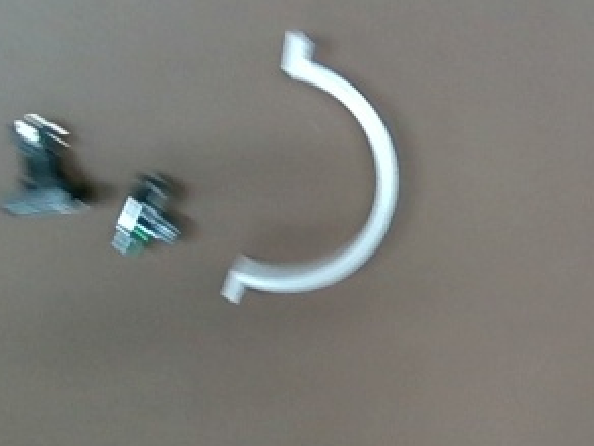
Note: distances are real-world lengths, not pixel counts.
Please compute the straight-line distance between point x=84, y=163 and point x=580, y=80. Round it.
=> Approx. 35cm
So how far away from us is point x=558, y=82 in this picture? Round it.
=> Approx. 50cm
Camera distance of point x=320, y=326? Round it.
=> Approx. 59cm
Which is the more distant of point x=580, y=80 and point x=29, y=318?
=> Point x=29, y=318
